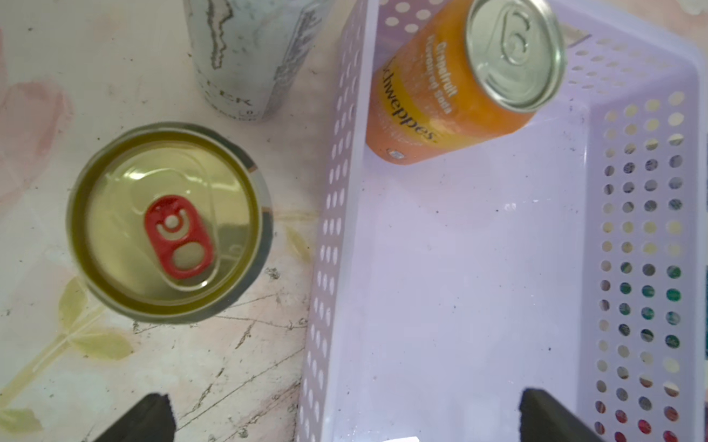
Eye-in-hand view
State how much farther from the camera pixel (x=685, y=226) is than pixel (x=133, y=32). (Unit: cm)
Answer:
4.8 centimetres
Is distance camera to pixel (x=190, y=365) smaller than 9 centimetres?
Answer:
no
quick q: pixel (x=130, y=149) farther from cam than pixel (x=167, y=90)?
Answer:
no
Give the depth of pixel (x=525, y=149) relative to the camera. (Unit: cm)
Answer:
30.4 centimetres
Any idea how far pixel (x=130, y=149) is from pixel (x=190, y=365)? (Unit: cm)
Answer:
15.0 centimetres
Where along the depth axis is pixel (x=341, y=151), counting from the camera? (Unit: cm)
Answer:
20.7 centimetres
